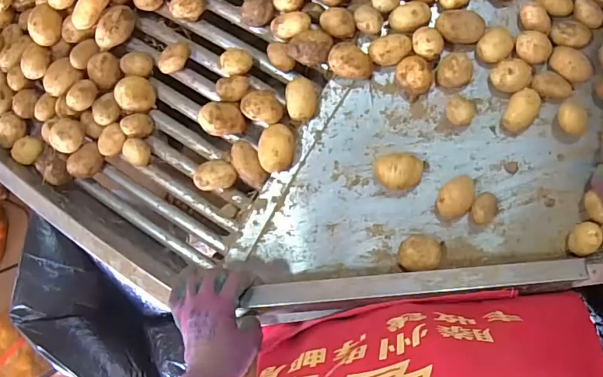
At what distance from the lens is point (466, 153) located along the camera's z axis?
20.72 inches

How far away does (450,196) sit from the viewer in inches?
19.72

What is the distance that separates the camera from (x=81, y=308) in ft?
2.66

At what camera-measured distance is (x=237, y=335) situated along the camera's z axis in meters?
0.46

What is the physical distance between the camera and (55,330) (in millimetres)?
772

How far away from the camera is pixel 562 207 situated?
1.659 ft
